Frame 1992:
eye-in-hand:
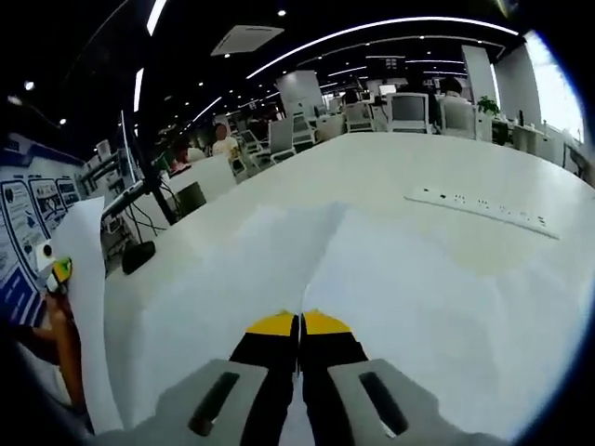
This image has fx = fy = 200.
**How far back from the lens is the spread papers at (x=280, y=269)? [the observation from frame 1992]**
about 21 centimeters

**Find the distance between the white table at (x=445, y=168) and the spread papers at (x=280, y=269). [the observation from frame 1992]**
about 38 centimeters

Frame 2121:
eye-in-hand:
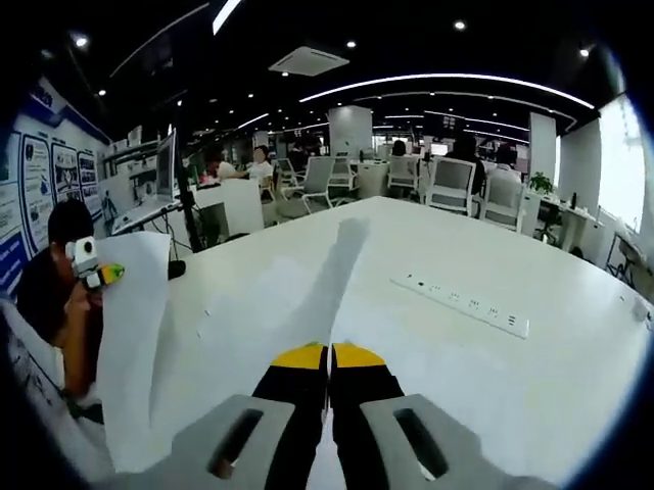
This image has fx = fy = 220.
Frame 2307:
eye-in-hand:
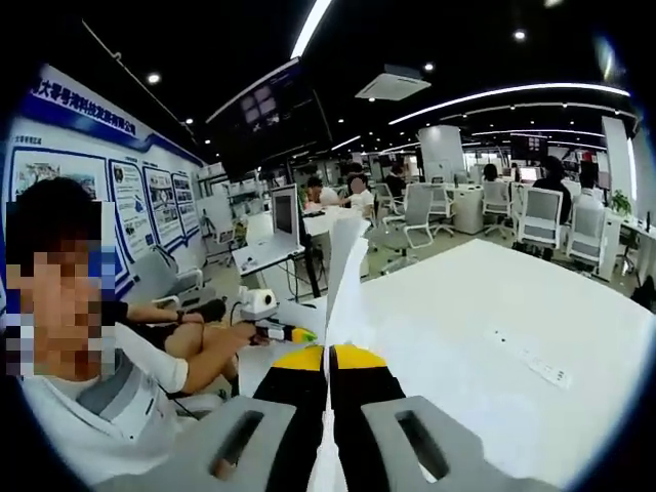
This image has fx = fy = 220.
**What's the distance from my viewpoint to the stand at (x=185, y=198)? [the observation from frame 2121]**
about 70 centimeters

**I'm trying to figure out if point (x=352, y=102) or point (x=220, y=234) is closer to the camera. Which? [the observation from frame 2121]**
point (x=220, y=234)

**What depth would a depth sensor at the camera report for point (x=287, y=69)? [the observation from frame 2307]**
about 55 centimeters

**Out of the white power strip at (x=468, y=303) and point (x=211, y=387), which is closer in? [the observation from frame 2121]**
point (x=211, y=387)

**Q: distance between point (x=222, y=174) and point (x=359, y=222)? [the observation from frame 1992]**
about 197 centimeters

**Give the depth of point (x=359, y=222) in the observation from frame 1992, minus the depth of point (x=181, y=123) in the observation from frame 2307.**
-251 centimeters

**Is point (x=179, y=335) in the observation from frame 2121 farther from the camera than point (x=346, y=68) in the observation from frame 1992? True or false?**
false

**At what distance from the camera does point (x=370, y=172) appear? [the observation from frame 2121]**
about 338 centimeters

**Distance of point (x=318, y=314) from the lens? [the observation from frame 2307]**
about 44 centimeters

